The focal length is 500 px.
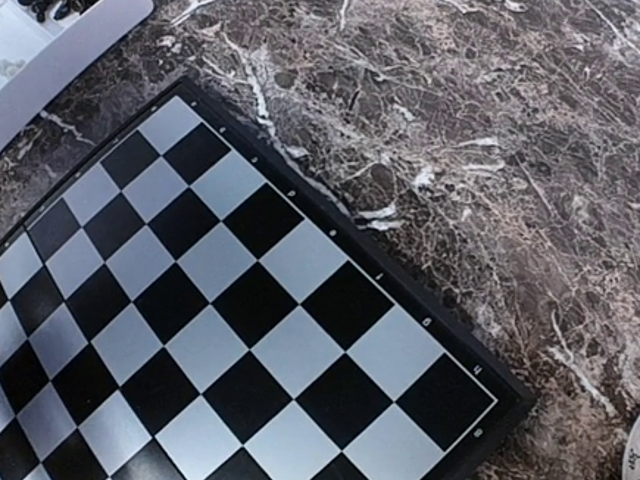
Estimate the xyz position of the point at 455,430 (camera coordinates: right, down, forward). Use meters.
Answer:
(0.058, 0.082, 0.202)

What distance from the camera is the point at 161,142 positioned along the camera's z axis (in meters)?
0.290

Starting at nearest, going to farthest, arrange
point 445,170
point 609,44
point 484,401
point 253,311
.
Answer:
point 484,401 → point 253,311 → point 445,170 → point 609,44

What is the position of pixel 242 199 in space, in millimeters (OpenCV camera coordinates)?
(-41, -21, 263)

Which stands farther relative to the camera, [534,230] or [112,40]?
[112,40]

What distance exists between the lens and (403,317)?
22.5cm

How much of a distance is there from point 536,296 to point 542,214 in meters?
0.047

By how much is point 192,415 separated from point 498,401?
5.49 inches

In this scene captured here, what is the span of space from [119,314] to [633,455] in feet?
0.850

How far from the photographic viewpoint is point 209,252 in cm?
25.3

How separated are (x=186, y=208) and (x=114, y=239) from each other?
0.150ft

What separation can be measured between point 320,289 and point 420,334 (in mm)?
51

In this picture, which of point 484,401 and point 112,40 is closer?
point 484,401

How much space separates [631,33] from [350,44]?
0.207 meters

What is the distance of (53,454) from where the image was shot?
0.220 m

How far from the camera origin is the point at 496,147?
0.897ft

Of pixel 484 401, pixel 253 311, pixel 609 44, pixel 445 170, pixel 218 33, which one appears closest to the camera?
pixel 484 401

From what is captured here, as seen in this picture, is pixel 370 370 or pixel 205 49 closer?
pixel 370 370

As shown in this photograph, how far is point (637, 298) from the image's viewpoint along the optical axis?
8.90 inches

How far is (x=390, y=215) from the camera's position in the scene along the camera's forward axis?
265mm

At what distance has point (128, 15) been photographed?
35.5cm

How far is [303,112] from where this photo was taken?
0.991 ft

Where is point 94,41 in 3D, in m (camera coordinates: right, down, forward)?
(-0.175, -0.155, 0.347)
